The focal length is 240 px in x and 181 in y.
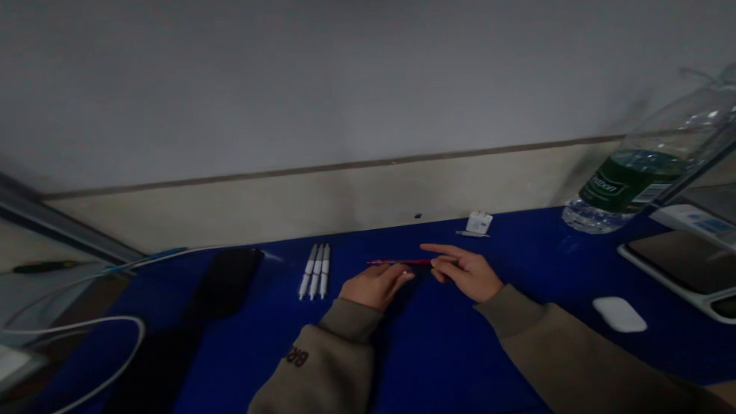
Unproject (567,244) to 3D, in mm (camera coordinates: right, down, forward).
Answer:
(422, 101, 453)

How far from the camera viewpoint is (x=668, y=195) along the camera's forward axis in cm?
46.6

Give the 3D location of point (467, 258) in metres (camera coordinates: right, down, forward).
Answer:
(0.139, 0.095, 0.315)

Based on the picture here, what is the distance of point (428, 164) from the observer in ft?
1.340

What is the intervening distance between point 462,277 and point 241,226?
1.436ft

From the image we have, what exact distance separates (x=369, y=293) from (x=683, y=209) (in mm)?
647

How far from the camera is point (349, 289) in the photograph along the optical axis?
327 millimetres

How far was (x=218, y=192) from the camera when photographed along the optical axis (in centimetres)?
49.6

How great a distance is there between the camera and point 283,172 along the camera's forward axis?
0.419m

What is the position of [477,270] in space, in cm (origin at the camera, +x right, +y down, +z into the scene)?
(14.8, 11.2, 30.1)

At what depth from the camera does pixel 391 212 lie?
18.99 inches

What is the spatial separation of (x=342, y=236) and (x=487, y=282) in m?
0.333

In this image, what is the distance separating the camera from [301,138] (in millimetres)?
405

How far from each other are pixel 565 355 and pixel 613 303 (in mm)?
151

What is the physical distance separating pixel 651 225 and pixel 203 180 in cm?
83.8

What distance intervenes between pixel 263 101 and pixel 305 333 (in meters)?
0.429

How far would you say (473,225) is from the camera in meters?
0.449

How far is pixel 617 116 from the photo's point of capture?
352 millimetres
